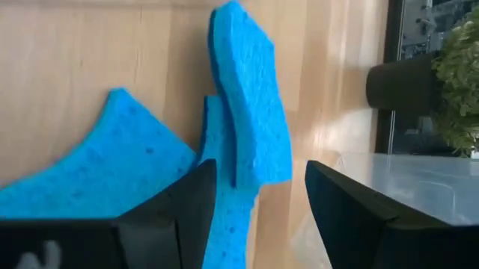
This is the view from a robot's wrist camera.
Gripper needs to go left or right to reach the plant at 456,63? Right.
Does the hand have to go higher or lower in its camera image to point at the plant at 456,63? In the picture, up.
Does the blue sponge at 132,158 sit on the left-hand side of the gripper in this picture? yes
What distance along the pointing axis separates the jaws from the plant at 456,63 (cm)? Around 15.7 cm to go.
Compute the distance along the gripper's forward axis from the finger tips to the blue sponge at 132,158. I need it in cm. 2.1 cm or so.
